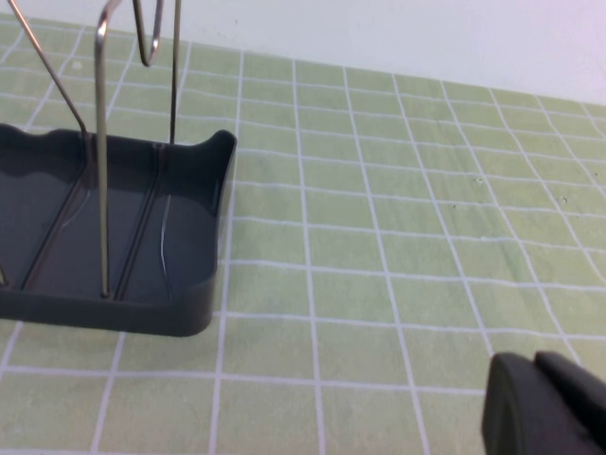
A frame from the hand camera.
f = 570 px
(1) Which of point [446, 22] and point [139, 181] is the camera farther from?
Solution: That would be point [446, 22].
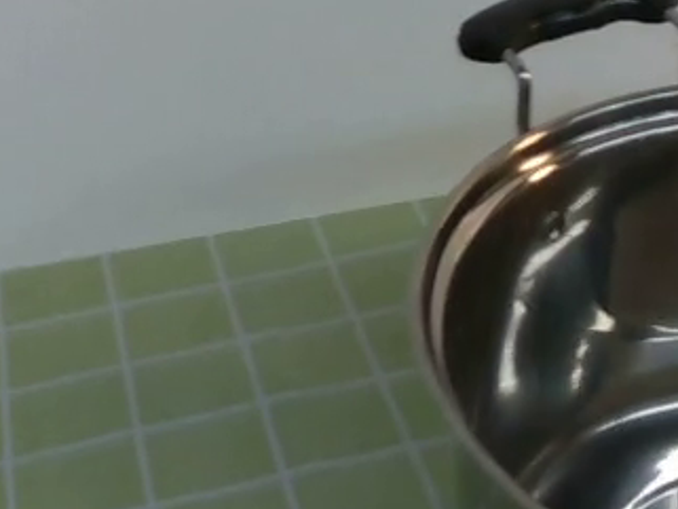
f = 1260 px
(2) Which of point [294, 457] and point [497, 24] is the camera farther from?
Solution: That would be point [294, 457].
